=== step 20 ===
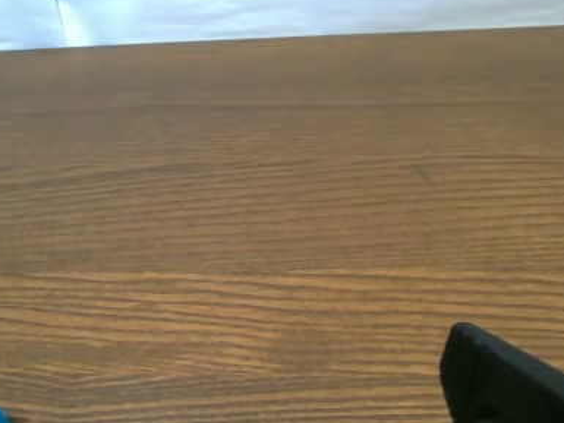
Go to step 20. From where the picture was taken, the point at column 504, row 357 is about 9cm away.
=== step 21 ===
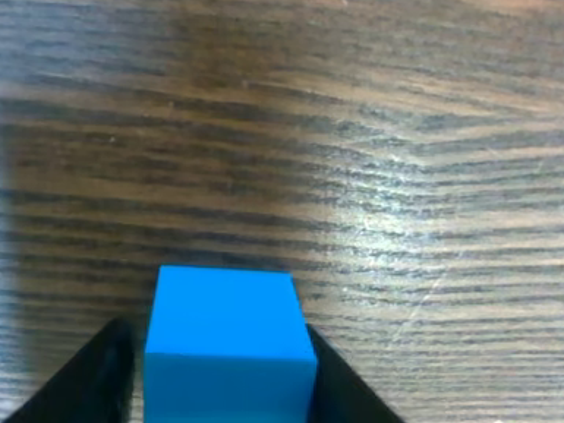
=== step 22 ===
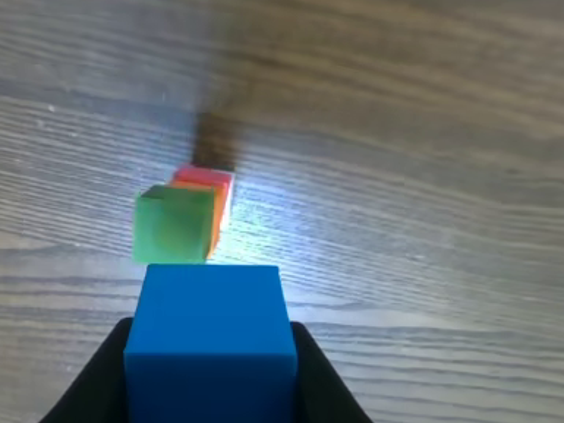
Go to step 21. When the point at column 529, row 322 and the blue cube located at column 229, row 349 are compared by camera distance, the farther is the point at column 529, row 322.
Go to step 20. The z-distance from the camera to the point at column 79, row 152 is 42cm.
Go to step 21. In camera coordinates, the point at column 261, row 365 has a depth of 7cm.
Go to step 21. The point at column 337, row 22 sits 8cm from the camera.
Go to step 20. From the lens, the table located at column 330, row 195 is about 38cm away.
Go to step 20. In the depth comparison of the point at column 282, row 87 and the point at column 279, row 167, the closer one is the point at column 279, row 167.
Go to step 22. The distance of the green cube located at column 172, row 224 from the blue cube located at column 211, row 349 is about 10cm.
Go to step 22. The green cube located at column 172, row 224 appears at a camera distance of 17cm.
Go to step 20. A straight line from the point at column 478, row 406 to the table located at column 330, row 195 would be 29cm long.
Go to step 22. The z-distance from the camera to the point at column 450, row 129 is 27cm.
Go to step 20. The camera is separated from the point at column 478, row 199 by 38cm.
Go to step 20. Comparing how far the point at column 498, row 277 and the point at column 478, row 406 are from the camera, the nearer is the point at column 478, row 406.
